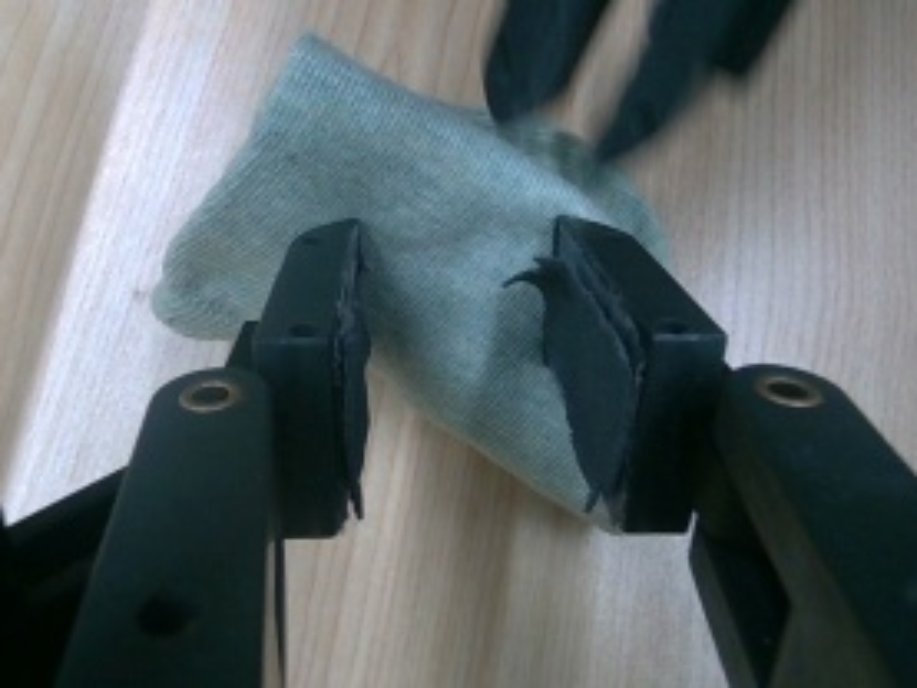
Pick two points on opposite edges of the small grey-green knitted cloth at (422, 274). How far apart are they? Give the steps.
Real size ≈ 3.8 cm
Endpoints: (380, 368), (491, 124)
Apparent size = √((491 − 380)² + (368 − 124)²) = 268 px
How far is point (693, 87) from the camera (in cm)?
9.3
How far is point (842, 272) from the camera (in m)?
0.134
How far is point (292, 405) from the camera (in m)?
0.076
